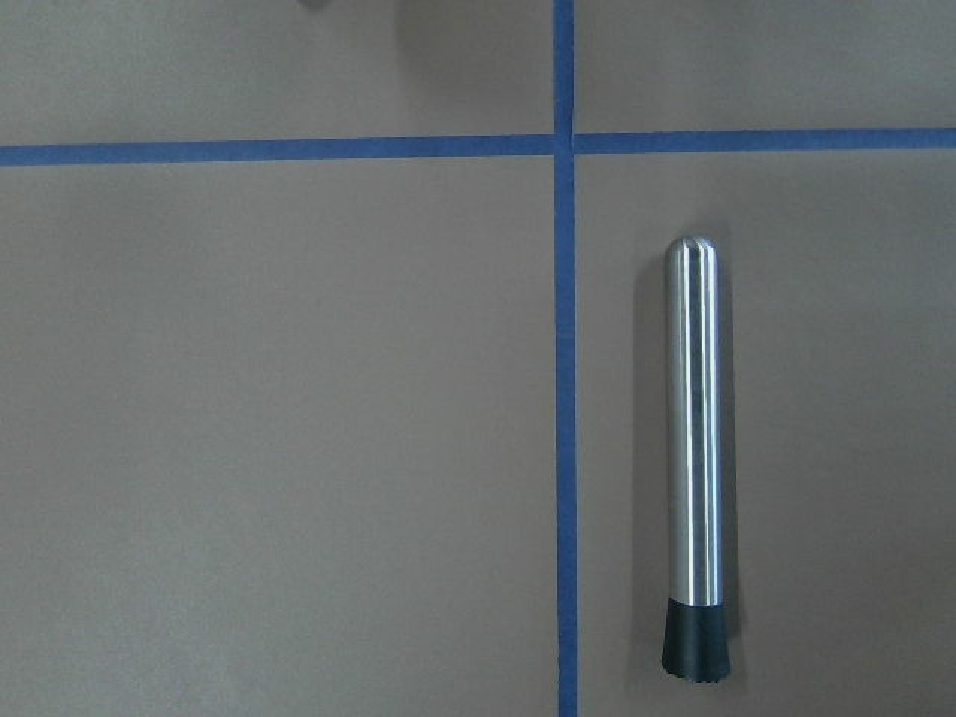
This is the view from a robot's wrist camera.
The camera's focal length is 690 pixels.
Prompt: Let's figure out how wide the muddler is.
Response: 25 mm

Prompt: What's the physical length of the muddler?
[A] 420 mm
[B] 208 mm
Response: B

